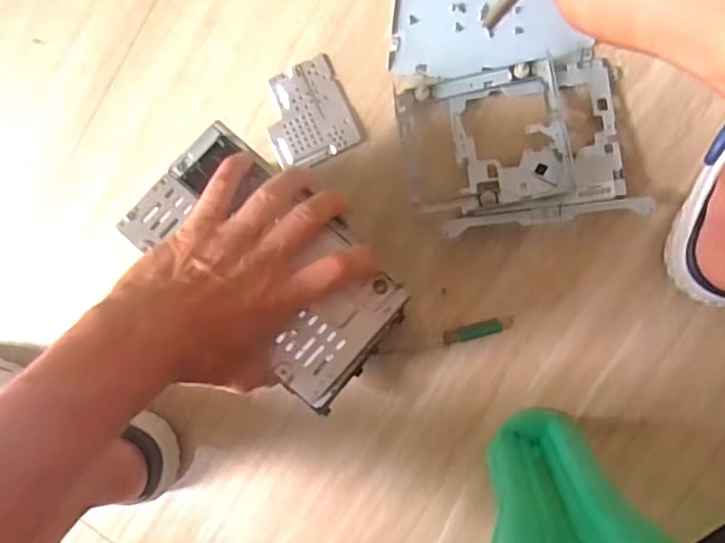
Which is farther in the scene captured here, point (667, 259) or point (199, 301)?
point (667, 259)

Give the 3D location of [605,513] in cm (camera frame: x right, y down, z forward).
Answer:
(16.3, 16.3, 44.9)

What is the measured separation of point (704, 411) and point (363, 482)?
311 mm

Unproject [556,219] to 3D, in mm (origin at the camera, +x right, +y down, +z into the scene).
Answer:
(165, -44, 566)

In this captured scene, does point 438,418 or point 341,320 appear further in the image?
point 438,418

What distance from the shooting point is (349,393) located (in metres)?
0.617

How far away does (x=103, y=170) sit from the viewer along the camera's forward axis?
644 millimetres

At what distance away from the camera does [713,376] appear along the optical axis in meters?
0.583

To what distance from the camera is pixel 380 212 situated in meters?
0.610

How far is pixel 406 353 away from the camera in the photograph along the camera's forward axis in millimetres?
610

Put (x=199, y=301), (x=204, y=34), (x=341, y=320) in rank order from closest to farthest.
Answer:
(x=199, y=301) → (x=341, y=320) → (x=204, y=34)

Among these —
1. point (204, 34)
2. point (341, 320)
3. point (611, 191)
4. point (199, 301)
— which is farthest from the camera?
point (204, 34)

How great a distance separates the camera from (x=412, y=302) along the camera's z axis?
1.982 feet

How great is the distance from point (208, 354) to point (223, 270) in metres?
0.048

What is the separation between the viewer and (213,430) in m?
0.639

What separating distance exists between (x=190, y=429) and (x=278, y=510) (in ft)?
0.381

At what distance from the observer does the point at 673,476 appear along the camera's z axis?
0.604 m

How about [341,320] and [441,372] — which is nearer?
[341,320]

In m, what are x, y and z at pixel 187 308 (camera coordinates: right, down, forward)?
(-0.095, 0.020, 0.354)

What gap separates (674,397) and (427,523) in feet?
0.814

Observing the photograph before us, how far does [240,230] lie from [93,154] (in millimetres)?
333

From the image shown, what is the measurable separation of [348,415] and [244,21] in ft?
1.252

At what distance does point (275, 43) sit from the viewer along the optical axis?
608 mm
